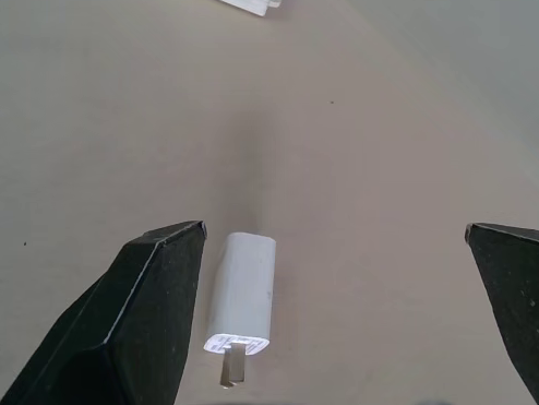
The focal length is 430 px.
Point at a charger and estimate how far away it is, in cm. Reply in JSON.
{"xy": [239, 294], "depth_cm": 18.4}
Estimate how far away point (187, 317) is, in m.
0.090
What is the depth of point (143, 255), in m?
0.072
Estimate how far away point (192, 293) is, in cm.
9.6
